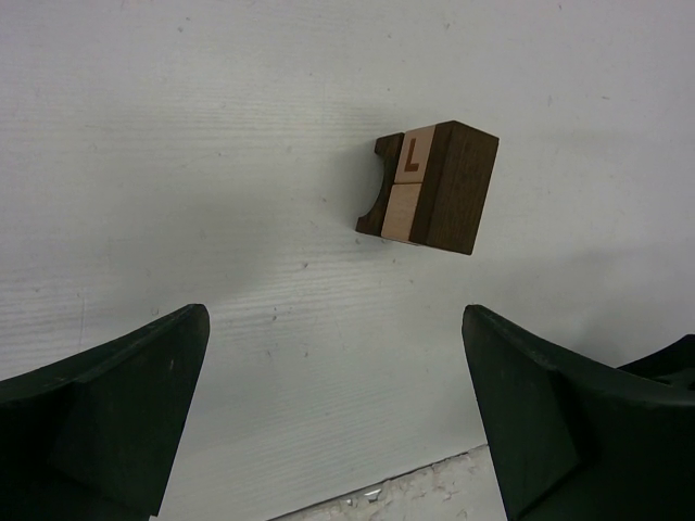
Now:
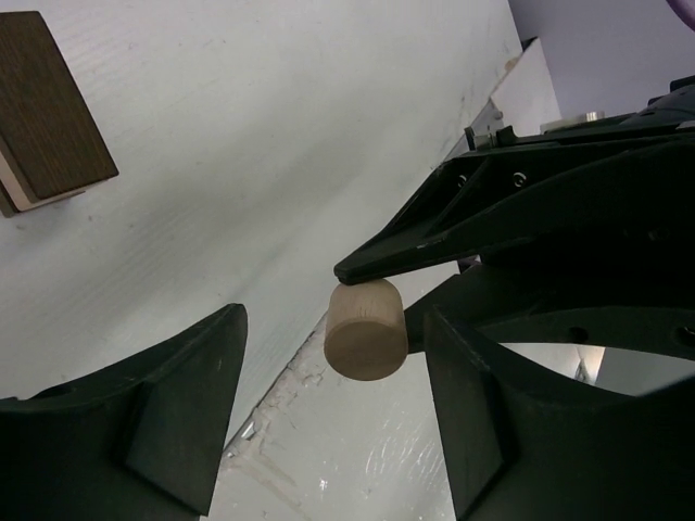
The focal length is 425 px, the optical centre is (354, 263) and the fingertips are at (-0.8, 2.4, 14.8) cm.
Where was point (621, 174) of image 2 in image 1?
out of view
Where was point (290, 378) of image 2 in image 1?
[428, 477]
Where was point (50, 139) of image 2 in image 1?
[455, 212]
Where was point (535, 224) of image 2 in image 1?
out of view
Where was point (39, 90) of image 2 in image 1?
[469, 182]
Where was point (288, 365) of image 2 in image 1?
[432, 464]
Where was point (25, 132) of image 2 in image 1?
[446, 201]
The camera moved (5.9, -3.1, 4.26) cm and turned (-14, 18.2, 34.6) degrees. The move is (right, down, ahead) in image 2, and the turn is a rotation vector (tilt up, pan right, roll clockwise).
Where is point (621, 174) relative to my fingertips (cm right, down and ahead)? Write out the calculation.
Same point in image 1: out of view, so can't triangulate
Estimated depth ~ 13.7 cm
Right of the camera = (x - centre x) * depth / focal length = (621 - 354) * 13.7 / 425 = 8.6 cm
Down from the camera = (y - centre y) * depth / focal length = (174 - 263) * 13.7 / 425 = -2.9 cm
From the fingertips = (right, down, depth) - fingertips = (8.6, -2.9, 13.7) - (-0.8, 2.4, 14.8) = (9.4, -5.3, -1.1) cm
Between the fingers? no
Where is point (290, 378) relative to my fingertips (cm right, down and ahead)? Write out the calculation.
Same point in image 1: (428, 477)
Lens distortion: small
Without the rotation = (428, 477) rotated by (14, -18.2, -34.6) degrees = (367, 326)
Disparity in x = 367 - 290 = 77 px
Pixels from centre = 367 - 354 = 13 px
Depth = (focal length * move right - pixels from centre * move ahead) / disparity = (425 * 5.9 - 13 * 4.26) / 77 = (2507.5 - 55.38) / 77 = 2452.12 / 77 = 31.8 cm
Right of the camera = (x - centre x) * depth / focal length = (290 - 354) * 31.8 / 425 = -4.8 cm
Down from the camera = (y - centre y) * depth / focal length = (378 - 263) * 31.8 / 425 = 8.6 cm
From the fingertips = (right, down, depth) - fingertips = (-4.8, 8.6, 31.8) - (-0.8, 2.4, 14.8) = (-4.0, 6.2, 17.0) cm
Between the fingers? no
